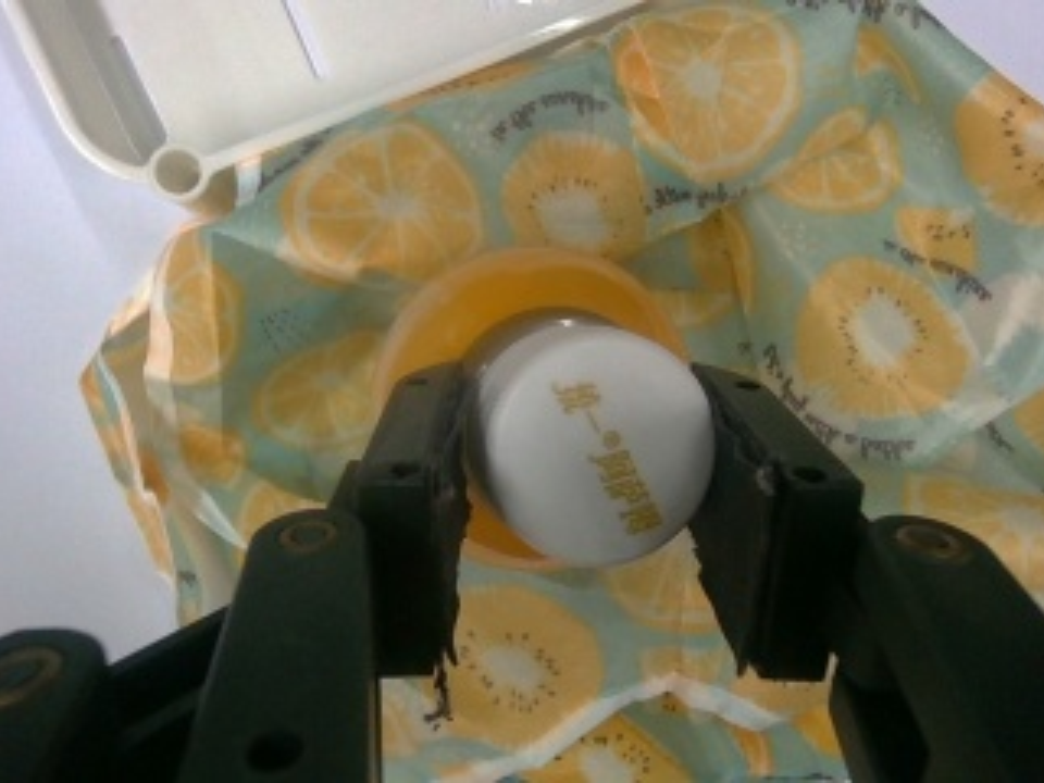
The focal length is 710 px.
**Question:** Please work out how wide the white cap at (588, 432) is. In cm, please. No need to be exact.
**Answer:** 3 centimetres

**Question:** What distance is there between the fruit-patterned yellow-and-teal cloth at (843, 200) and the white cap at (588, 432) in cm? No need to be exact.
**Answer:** 16 centimetres

